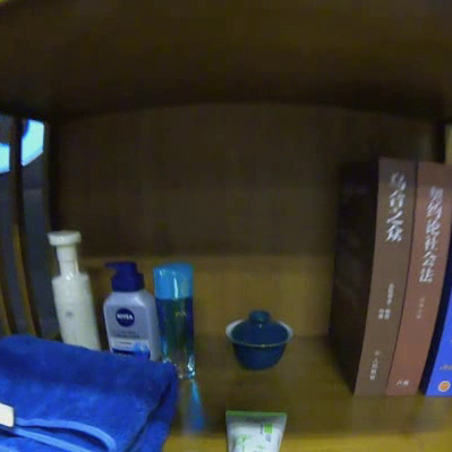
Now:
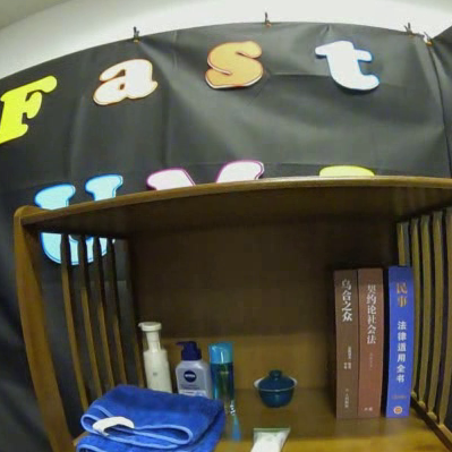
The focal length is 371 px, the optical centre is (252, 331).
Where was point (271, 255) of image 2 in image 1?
[262, 141]
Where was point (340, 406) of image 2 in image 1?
[362, 375]
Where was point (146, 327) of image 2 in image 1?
[57, 240]
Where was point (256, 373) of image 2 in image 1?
[229, 313]
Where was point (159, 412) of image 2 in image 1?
[63, 390]
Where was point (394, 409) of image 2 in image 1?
[439, 384]
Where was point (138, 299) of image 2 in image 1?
[57, 205]
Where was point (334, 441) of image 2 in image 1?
[357, 439]
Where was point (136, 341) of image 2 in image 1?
[47, 265]
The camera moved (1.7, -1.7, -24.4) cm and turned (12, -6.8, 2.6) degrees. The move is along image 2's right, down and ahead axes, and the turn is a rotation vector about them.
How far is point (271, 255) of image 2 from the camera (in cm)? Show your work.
In image 1: (262, 141)
Lens distortion: too large to triangulate
Depth by eye ~ 70.1 cm
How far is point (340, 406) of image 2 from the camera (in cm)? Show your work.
In image 1: (362, 375)
Lens distortion: too large to triangulate
Depth by eye ~ 58.0 cm
